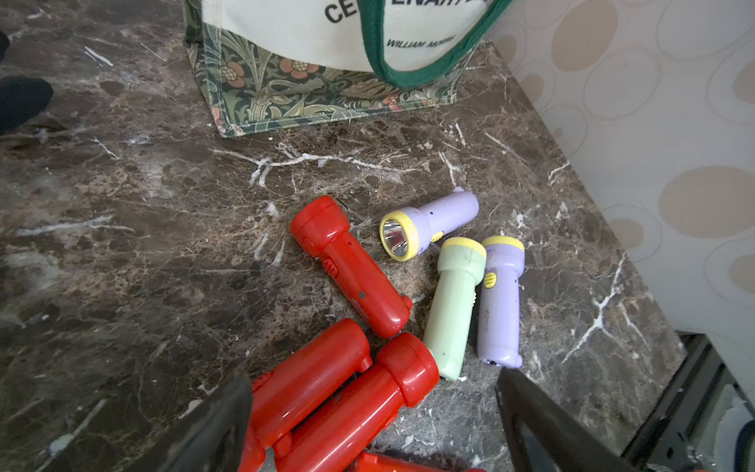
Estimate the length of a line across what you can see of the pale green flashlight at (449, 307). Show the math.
True size ≈ 3.5 cm
Edge pixels: (432, 303), (471, 312)
Size in the image = sqrt((471 - 432)^2 + (312 - 303)^2) = 40 px
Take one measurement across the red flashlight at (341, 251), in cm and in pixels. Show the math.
True size ≈ 11.9 cm
Edge pixels: (305, 207), (402, 326)
Size in the image = sqrt((402 - 305)^2 + (326 - 207)^2) = 154 px
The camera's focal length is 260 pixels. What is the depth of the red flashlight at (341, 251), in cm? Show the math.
Distance from the camera = focal length * true size / size in the image = 260 * 11.9 / 154 = 20.1 cm
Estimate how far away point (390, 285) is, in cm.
22.3
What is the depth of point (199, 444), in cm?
6.5
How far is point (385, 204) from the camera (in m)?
0.294
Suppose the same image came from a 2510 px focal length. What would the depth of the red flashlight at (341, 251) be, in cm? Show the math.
Distance from the camera = focal length * true size / size in the image = 2510 * 11.9 / 154 = 194.0 cm
